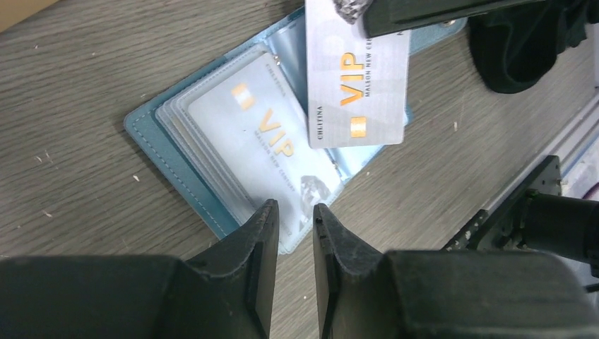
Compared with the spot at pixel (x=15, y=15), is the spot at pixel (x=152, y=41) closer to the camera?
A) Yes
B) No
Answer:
B
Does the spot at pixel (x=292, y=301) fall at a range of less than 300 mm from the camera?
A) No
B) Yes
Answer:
B
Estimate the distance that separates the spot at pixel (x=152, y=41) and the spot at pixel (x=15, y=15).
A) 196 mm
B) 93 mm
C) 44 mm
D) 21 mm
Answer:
C
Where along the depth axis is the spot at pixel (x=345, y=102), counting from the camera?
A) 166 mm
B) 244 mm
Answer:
A
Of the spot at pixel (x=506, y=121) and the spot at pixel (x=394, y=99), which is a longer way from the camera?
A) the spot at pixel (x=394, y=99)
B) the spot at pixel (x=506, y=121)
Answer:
B
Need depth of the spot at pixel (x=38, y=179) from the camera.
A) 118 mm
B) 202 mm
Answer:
A
